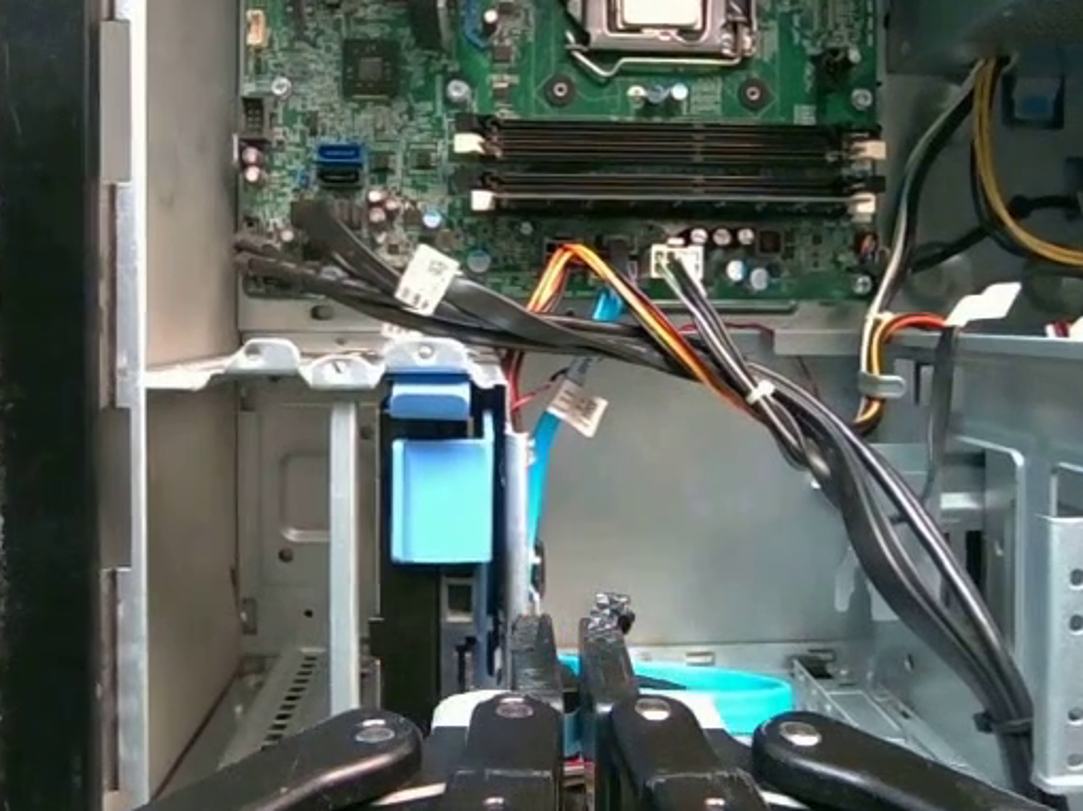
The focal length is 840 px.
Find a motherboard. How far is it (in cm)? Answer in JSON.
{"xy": [546, 24], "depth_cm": 31.8}
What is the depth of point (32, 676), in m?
0.16
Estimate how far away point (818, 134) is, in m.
0.32
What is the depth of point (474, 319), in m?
0.25
